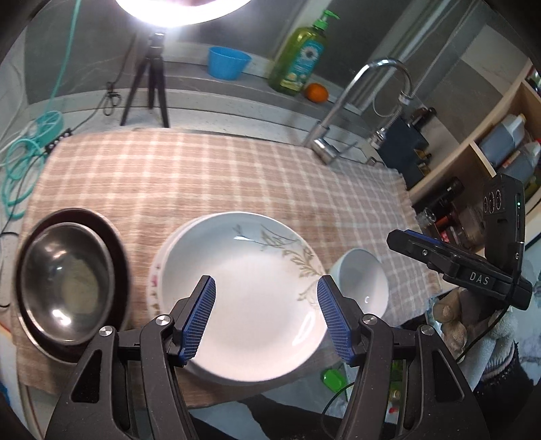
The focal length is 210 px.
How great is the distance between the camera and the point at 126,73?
298mm

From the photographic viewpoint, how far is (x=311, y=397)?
84.0 centimetres

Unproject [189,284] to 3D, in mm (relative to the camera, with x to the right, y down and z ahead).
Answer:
(-80, 62, 199)

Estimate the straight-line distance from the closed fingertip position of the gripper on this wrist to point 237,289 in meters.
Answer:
0.104

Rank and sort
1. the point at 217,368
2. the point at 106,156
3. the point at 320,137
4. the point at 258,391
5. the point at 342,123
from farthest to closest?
the point at 342,123
the point at 320,137
the point at 106,156
the point at 258,391
the point at 217,368

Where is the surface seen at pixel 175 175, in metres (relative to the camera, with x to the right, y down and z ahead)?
(-0.137, -0.074, 0.288)

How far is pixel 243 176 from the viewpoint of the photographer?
341mm

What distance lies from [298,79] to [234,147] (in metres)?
0.292

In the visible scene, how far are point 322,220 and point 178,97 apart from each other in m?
0.434

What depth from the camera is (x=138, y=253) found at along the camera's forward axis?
0.689 feet

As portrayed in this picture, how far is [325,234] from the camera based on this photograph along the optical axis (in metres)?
0.353

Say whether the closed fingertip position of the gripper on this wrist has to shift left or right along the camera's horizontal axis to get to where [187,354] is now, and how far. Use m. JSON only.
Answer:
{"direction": "left", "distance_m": 0.031}

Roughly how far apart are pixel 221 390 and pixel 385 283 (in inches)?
10.68

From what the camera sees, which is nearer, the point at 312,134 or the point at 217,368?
the point at 217,368

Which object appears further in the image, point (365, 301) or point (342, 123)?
point (342, 123)

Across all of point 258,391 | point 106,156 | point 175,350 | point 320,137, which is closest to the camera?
point 175,350

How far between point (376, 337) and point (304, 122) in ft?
2.032

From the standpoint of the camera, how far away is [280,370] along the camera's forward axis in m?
0.157

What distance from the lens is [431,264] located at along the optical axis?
127 millimetres

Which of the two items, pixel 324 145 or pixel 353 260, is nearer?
pixel 353 260

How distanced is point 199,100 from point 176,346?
0.520 metres

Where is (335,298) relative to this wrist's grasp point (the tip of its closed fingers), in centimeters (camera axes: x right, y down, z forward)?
(3.4, 0.1, -3.9)

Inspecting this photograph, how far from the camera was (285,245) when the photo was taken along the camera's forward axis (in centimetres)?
25.5

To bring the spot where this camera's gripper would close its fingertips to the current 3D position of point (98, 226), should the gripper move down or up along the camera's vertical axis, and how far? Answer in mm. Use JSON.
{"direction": "up", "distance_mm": 33}

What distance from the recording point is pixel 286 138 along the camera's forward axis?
20.73 inches

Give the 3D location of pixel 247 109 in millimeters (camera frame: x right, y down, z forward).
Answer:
(-51, -304, 485)

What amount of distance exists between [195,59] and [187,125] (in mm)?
231
